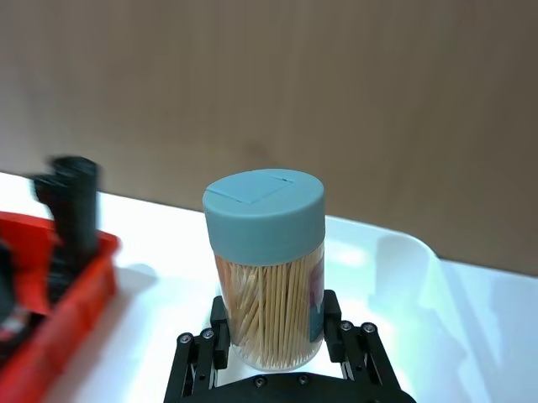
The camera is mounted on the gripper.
**Question:** Jaw opening for the grey-blue lid, in centimeters? Answer in JSON.
**Answer:** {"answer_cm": 4.2}

